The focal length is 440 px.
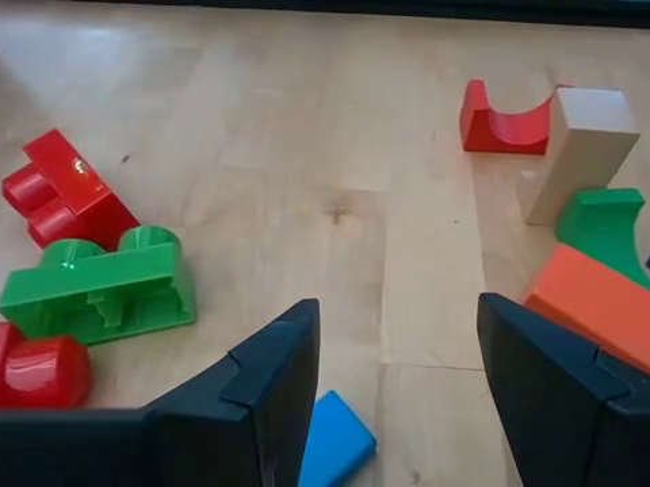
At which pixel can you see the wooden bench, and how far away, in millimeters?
(321, 122), 274 millimeters

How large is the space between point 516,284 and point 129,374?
0.559 ft

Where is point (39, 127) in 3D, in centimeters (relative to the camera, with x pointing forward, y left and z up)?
(28.1, 17.6, 7.2)

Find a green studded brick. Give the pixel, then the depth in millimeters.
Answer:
(104, 284), 170 millimeters

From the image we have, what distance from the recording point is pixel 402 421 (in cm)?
16.2

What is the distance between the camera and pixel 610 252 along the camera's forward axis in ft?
0.624

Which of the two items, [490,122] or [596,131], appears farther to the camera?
[490,122]

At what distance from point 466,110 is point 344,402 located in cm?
18.2

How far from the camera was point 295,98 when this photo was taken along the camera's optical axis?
29.1 cm

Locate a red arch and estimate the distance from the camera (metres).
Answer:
[509, 119], 0.253 metres

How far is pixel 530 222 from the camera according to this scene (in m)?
0.216

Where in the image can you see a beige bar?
(580, 150)

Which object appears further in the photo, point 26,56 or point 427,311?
point 26,56

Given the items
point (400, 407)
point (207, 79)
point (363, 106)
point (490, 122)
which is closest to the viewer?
point (400, 407)

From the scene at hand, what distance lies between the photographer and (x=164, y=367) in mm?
181

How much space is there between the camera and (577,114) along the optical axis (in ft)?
0.578

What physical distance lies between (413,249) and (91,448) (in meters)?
0.185

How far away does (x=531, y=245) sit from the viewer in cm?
20.9

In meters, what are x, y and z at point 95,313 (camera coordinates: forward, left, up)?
(0.184, 0.093, -0.029)

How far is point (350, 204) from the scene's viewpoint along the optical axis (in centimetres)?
23.1
